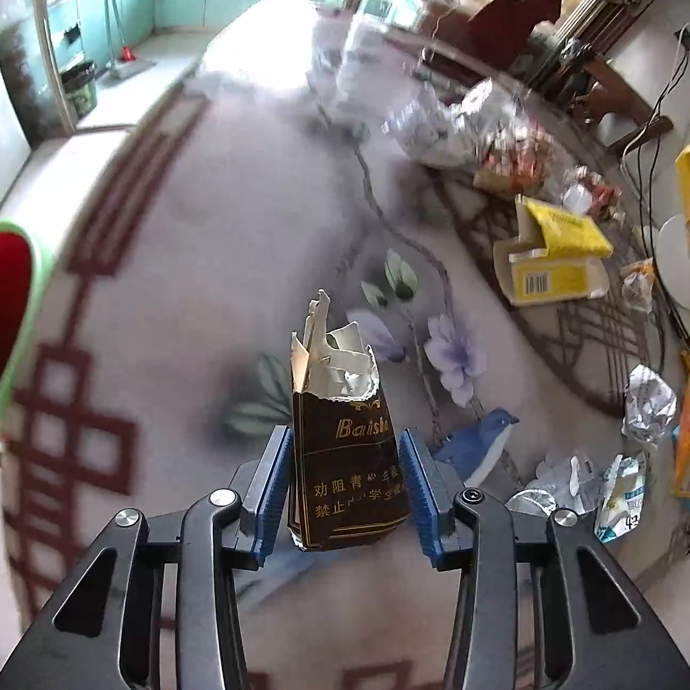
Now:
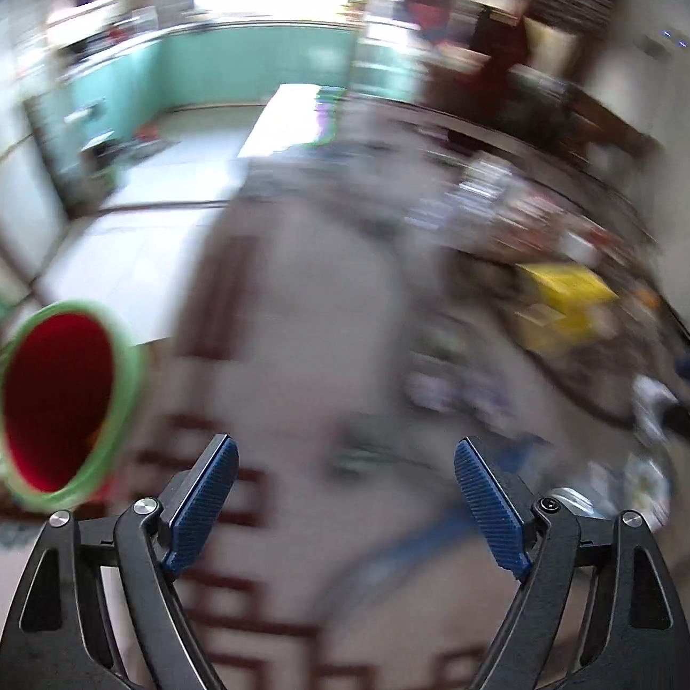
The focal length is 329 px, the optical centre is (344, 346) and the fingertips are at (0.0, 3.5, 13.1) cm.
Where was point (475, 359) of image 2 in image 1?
[437, 301]
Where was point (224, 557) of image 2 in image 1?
[81, 523]
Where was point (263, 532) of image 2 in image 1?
[119, 498]
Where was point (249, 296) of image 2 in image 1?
[154, 200]
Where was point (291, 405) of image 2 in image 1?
[175, 338]
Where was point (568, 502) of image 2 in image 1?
[526, 499]
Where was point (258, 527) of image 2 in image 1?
[115, 491]
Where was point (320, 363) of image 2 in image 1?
[225, 284]
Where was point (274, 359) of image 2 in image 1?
[170, 277]
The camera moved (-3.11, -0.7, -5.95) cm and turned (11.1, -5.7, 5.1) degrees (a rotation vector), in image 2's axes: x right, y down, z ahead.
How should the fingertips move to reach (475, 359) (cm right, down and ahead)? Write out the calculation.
In image 1: (437, 301)
Lens distortion: small
With the camera's turn undone = (437, 301) rotated by (-11.1, 5.7, -5.1) degrees = (471, 355)
Shift in x = 471 − 475 = -4 px, too small to triangulate
Depth ≈ 24.6 cm
Right of the camera ≈ 10.4 cm
Down from the camera ≈ 1.0 cm
Offset = (right, down, depth) − fingertips = (10.4, 1.0, 24.6) − (0.0, 3.5, 13.1) = (10.4, -2.5, 11.5) cm
If I closed now, would that point be between the fingertips? no
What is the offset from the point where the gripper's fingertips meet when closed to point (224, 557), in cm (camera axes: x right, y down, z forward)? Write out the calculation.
In image 1: (81, 523)
Lens distortion: too large to triangulate
Depth ≈ 15.6 cm
Right of the camera ≈ -7.1 cm
Down from the camera ≈ 12.5 cm
Offset = (right, down, depth) − fingertips = (-7.1, 12.5, 15.6) − (0.0, 3.5, 13.1) = (-7.1, 9.0, 2.5) cm
If I closed now, would that point be between the fingertips? no
